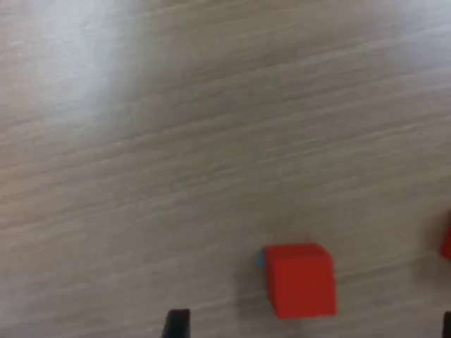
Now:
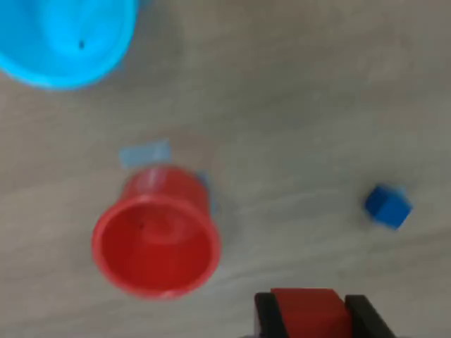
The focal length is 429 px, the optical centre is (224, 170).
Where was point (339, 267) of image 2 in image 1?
out of view
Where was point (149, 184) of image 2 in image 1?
out of view
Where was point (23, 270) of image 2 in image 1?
out of view
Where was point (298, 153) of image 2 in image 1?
out of view
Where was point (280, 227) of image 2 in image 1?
out of view
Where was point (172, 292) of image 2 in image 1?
out of view
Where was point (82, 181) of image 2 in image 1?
out of view
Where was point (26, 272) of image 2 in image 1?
out of view
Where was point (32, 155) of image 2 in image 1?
out of view
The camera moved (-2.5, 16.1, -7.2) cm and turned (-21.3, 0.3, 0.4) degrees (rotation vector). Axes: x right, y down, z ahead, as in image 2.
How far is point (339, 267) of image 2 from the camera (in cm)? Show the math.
Match in image 1: out of view, so can't triangulate
Depth ≈ 42.3 cm
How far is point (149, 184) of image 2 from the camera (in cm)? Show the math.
Match in image 1: out of view, so can't triangulate
Depth ≈ 33.0 cm
